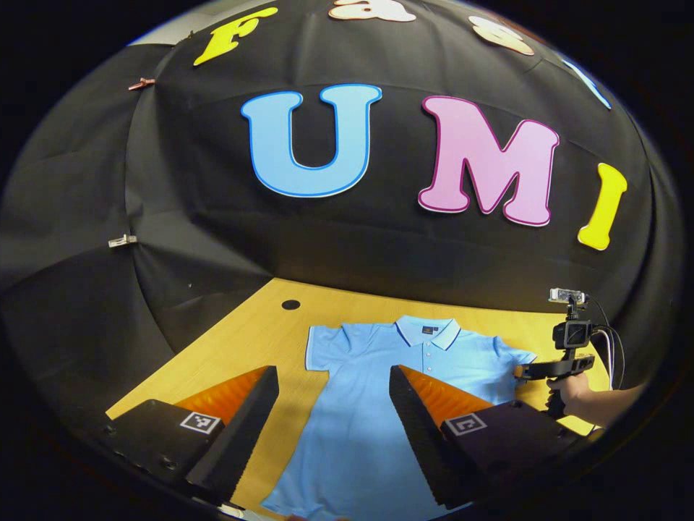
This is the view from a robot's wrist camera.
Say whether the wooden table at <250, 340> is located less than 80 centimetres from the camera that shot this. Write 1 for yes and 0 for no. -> 1
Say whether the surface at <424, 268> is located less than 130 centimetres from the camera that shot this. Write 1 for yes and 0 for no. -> 1
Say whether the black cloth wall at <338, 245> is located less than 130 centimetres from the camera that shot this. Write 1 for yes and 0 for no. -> 1
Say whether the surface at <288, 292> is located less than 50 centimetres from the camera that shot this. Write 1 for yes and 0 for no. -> 0
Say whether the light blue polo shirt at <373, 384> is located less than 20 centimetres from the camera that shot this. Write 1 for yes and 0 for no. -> 0
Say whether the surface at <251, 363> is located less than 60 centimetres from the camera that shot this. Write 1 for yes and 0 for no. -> 1
